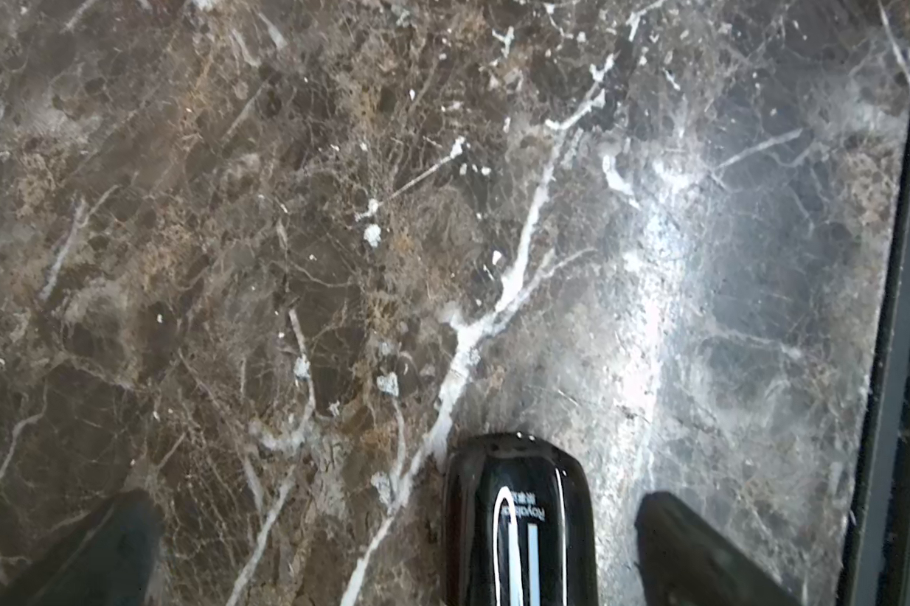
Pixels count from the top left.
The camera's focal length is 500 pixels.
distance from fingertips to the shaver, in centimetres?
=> It's 10.4 cm.
